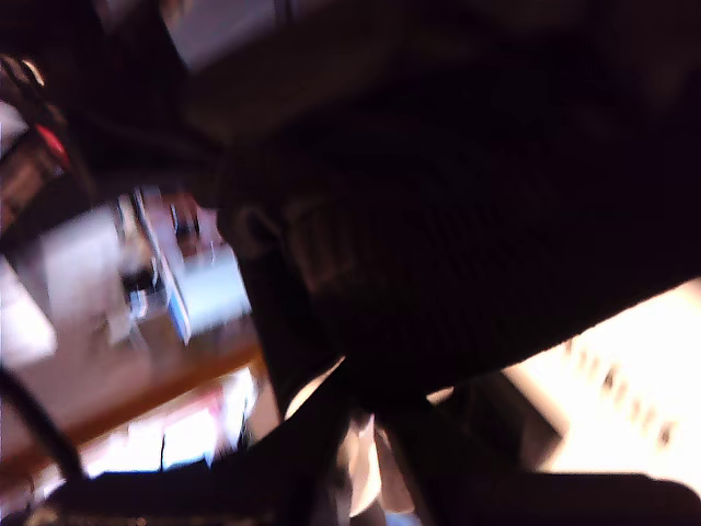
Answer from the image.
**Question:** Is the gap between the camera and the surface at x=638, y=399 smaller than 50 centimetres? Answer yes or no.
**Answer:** Yes

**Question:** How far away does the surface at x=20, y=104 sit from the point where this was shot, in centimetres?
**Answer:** Somewhere near 22 centimetres.

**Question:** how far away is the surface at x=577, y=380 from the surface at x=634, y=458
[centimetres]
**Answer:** About 5 centimetres apart.

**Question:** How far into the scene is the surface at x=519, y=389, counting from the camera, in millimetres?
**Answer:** About 337 millimetres from the camera.

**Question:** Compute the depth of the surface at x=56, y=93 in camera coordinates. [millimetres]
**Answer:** I'd estimate 216 millimetres.

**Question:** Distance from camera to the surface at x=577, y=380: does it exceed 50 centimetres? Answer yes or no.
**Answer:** No

